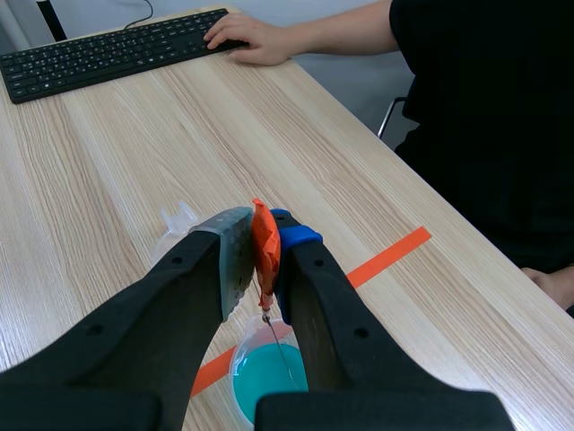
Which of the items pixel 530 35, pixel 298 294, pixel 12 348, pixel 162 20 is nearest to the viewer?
pixel 298 294

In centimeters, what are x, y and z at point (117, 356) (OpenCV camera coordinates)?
(-3.1, 2.5, 6.0)

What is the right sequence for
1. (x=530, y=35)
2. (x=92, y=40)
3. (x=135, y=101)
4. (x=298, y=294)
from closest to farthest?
(x=298, y=294) → (x=530, y=35) → (x=135, y=101) → (x=92, y=40)

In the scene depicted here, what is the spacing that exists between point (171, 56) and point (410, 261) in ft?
1.756

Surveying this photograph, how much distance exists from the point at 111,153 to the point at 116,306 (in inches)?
19.90

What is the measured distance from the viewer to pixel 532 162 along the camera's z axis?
1.654 ft

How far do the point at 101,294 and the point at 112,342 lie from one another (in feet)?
1.266

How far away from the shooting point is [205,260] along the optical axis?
0.306 feet

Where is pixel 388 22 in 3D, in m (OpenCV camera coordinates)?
(0.172, -0.341, 0.623)

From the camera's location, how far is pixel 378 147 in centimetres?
55.4

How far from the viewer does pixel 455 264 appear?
1.468 feet

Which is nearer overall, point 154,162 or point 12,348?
point 12,348

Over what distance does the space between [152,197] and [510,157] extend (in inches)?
20.62

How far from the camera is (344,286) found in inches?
3.15

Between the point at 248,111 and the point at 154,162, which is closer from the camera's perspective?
the point at 154,162

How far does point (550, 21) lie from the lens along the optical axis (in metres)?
0.427

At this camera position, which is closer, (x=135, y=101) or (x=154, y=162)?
(x=154, y=162)

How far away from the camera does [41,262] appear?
40.9 centimetres

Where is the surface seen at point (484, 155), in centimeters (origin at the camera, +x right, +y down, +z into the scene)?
(30.5, -9.2, 55.2)

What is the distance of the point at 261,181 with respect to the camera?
0.499m

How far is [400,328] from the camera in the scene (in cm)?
39.7

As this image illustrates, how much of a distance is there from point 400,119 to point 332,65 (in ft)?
0.666

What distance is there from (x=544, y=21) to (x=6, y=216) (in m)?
0.719
